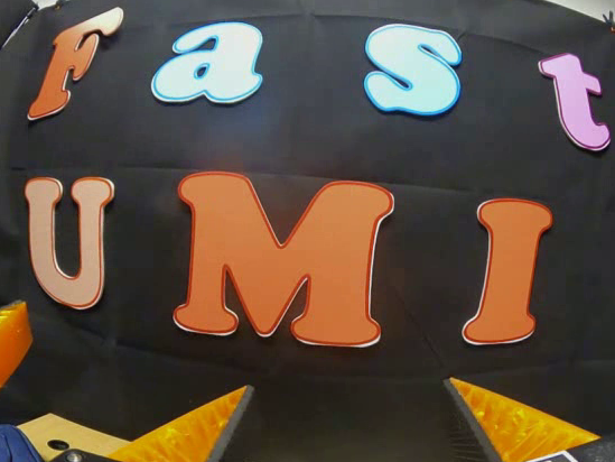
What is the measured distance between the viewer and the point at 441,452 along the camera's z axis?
0.60 meters

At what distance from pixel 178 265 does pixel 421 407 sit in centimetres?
55.2

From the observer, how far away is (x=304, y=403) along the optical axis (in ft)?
2.01

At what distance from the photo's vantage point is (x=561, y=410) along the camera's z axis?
55.5 centimetres

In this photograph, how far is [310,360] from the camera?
1.989 feet

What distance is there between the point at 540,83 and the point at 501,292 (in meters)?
0.51

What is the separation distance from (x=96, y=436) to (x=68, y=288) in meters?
0.43

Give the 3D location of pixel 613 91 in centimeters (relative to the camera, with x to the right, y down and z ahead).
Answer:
(74.2, -39.6, 58.1)

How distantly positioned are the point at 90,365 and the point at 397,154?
0.81 m

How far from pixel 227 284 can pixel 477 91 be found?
2.038 feet

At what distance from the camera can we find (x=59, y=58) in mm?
663

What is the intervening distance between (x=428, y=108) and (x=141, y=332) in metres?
0.73

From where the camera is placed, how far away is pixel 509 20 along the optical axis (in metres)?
0.60

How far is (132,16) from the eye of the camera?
25.69 inches

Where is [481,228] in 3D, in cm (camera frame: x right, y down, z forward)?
(30.5, -0.6, 58.4)

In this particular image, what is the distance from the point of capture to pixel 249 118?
0.61 meters

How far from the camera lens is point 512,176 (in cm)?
58.2

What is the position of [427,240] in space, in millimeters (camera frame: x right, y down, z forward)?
(203, 19, 588)
